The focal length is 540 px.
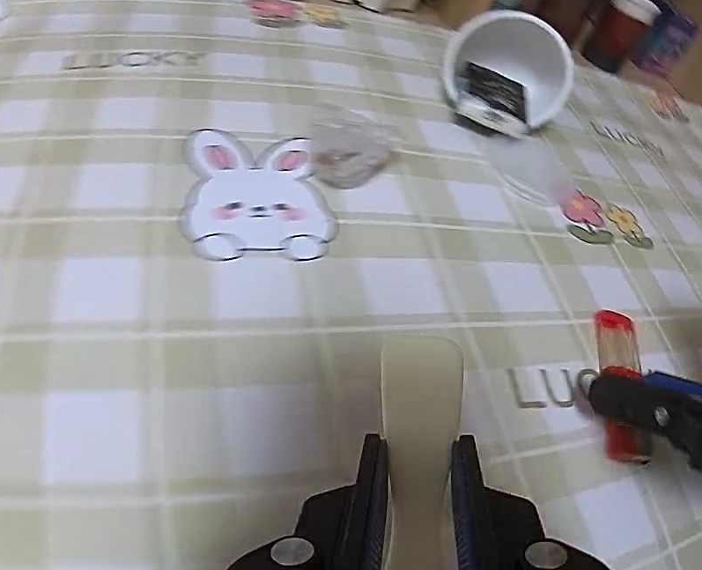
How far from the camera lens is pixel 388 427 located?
135 millimetres

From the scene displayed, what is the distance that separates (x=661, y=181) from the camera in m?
0.40

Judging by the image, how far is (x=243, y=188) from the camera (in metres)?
0.26

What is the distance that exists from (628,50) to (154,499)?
729mm

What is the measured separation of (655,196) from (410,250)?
25.0 centimetres

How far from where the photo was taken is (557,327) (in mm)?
255

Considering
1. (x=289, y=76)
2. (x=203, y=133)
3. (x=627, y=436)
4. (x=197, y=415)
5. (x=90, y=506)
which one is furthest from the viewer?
(x=289, y=76)

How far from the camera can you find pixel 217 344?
0.662ft

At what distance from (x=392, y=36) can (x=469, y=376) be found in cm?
32.0

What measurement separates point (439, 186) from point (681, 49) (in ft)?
2.15

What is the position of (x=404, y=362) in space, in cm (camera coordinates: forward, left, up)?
(14.2, -1.4, -2.0)

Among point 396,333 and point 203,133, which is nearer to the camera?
point 396,333

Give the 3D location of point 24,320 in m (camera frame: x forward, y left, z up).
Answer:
(0.185, 0.129, -0.012)

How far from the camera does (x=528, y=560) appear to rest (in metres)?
0.07

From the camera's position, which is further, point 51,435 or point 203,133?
point 203,133

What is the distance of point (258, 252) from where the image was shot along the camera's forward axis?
0.773 ft

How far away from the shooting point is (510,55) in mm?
350

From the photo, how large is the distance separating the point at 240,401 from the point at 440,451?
0.09 meters

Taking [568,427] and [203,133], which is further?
[203,133]

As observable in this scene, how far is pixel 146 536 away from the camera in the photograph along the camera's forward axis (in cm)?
15.0

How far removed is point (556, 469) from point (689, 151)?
44.7 centimetres

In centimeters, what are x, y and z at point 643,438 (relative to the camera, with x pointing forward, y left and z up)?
(21.5, -13.2, -7.0)

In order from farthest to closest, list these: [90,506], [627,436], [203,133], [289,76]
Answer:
[289,76] → [203,133] → [627,436] → [90,506]
